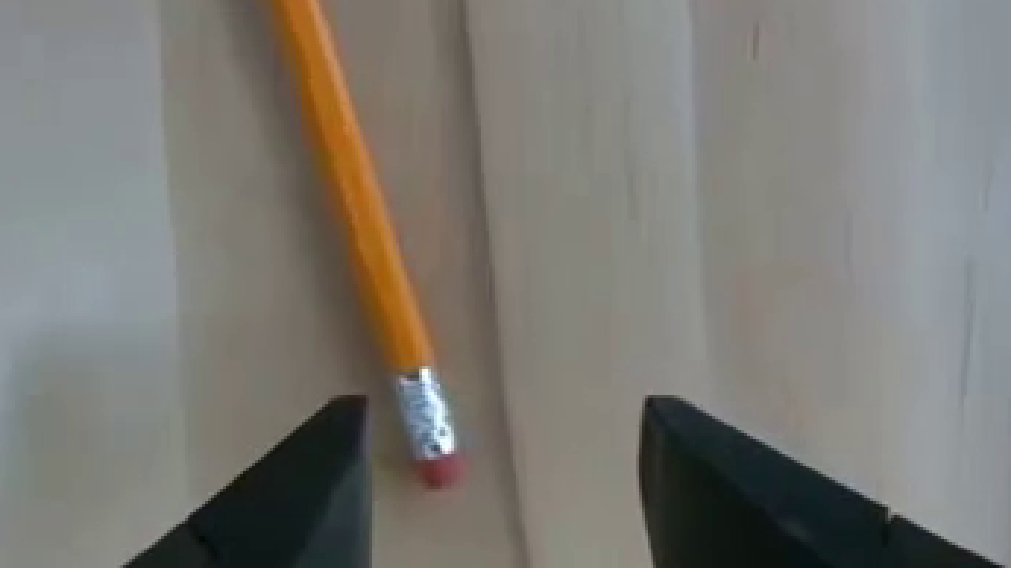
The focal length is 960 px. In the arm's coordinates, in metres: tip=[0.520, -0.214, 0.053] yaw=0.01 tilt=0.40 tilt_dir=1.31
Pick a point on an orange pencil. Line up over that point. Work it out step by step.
Orange pencil: at (335, 133)
Going straight down, the gripper lands at: (468, 392)
Error right in the picture ≈ -0.023 m
Error up in the picture ≈ 0.042 m
Picture right, in the arm's axes = (cos(yaw), sin(yaw)) = (cos(0.01), sin(0.01)) = (1.000, 0.010)
Picture up, in the arm's axes = (-sin(yaw), cos(yaw)) = (-0.010, 1.000)
Move = error right × picture right + error up × picture up = -0.023 × (1.000, 0.010) + 0.042 × (-0.010, 1.000) = (-0.023, 0.042) m
New position = tip + move = (0.520, -0.214) + (-0.023, 0.042) = (0.497, -0.172) m
Length of the move = √((-0.023)² + 0.042²) = 0.048 m
Lined up before moving (within 0.02 m)? 0.048 ≥ 0.02, so no
